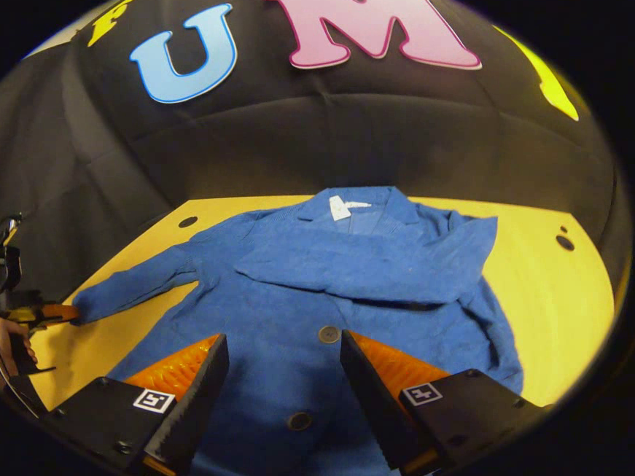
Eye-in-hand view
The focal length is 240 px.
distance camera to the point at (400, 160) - 43cm
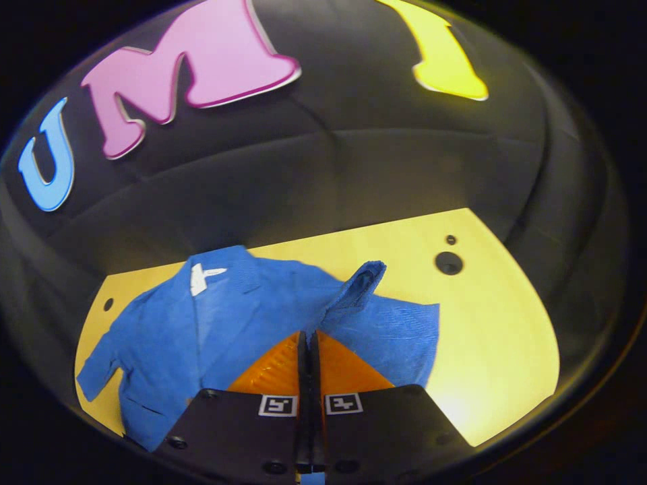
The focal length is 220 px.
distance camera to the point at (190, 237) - 39cm
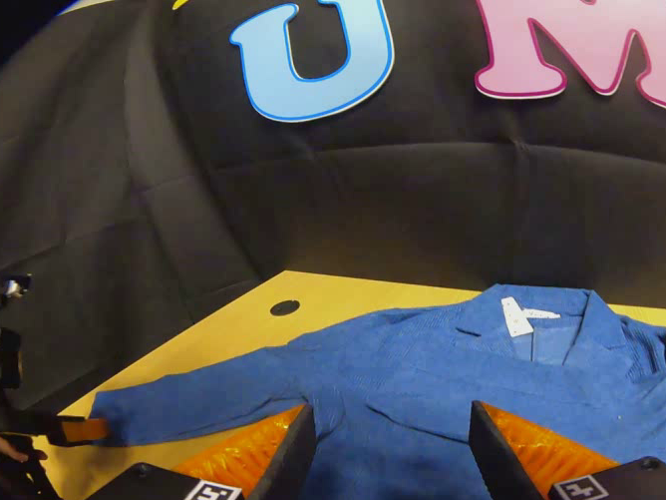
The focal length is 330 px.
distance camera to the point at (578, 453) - 6cm
